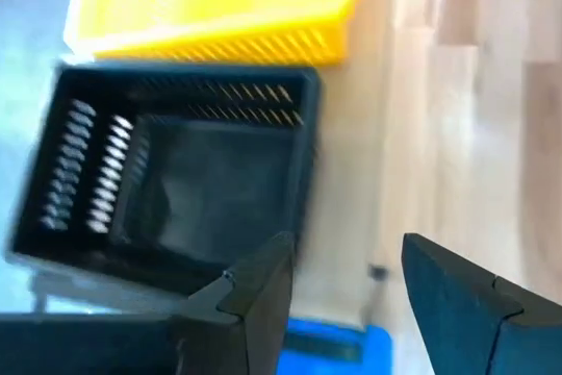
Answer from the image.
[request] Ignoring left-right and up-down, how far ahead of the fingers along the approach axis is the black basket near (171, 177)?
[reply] 12.6 cm
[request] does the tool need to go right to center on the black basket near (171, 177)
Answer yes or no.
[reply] No
